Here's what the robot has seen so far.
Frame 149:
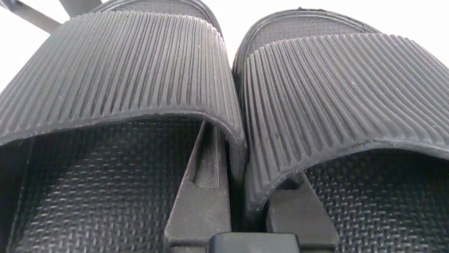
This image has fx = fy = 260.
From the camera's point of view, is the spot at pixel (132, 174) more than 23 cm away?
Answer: No.
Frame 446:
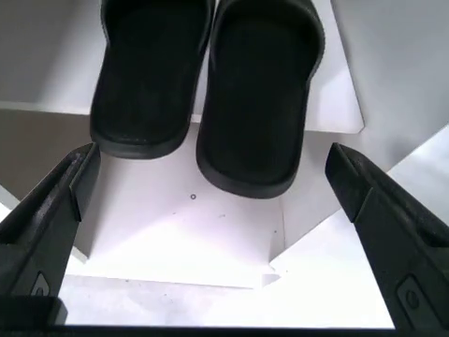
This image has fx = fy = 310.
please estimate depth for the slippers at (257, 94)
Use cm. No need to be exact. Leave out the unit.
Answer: 23
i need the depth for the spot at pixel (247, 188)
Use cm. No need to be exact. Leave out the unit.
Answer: 21
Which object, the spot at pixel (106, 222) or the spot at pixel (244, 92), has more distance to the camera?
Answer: spot at pixel (106, 222)
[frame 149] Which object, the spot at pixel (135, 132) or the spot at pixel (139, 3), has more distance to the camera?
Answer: spot at pixel (139, 3)
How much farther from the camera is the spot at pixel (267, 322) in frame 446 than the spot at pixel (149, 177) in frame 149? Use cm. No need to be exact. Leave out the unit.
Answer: 45
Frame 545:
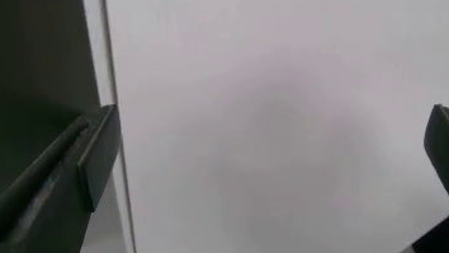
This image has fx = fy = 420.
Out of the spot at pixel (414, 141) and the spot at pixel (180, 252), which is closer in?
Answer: spot at pixel (414, 141)
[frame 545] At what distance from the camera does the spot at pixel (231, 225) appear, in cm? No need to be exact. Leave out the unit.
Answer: 42
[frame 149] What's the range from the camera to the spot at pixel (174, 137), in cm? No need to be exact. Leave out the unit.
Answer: 11
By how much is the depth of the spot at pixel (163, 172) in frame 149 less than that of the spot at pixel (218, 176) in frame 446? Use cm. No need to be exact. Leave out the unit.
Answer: 11
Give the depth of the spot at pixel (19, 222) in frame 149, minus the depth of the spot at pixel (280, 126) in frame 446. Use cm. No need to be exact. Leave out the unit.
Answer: -14
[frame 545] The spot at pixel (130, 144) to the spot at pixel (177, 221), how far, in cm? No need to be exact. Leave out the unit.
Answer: 12
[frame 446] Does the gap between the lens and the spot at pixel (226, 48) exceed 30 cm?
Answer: No.
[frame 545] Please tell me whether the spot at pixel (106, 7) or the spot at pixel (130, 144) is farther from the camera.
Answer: spot at pixel (130, 144)
